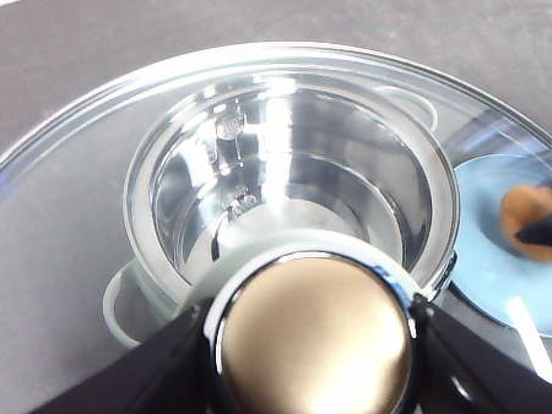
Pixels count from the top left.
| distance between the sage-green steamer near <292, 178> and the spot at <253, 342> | 14.7 inches |
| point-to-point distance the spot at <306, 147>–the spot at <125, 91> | 10.6 inches |
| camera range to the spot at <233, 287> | 4.4 inches |
